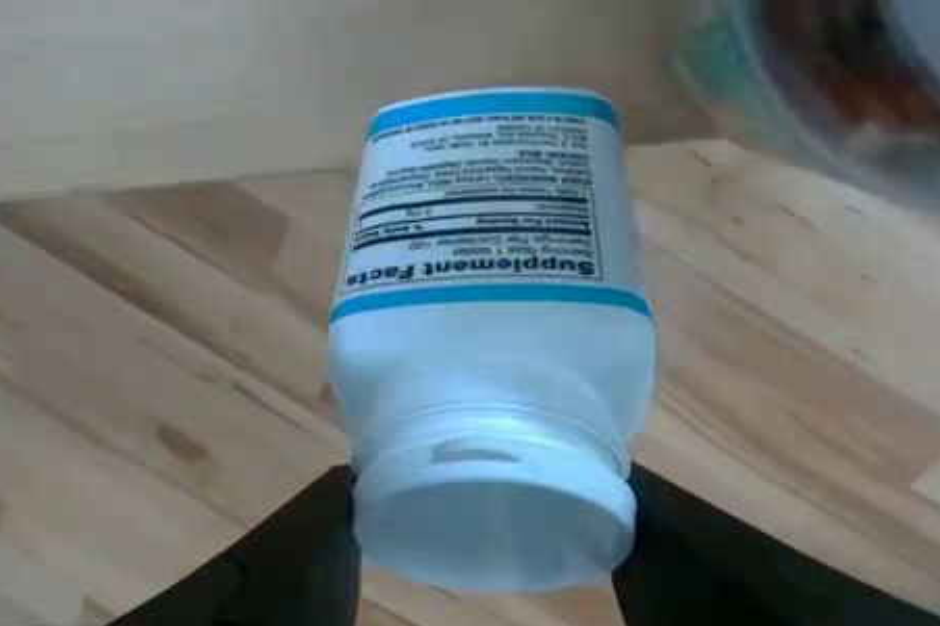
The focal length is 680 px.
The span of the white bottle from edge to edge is 0.044 metres.
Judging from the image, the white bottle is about 0.076 metres long.
